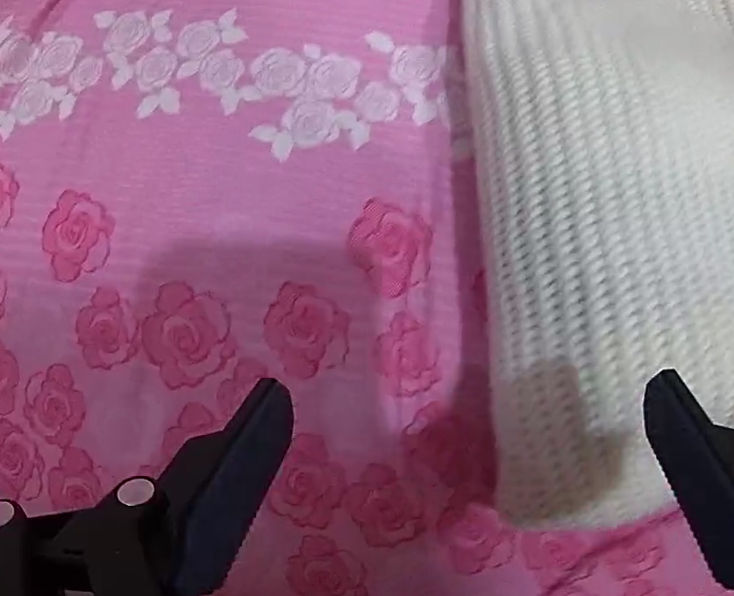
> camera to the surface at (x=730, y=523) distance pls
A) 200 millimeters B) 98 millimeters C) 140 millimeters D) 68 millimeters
D)
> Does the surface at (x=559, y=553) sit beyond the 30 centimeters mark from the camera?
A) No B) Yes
A)
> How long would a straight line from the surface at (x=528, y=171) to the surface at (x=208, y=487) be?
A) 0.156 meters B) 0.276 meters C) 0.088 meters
A)
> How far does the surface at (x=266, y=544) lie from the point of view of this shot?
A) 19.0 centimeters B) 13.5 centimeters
A)
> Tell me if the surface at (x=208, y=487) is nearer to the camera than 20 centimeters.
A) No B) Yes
B)
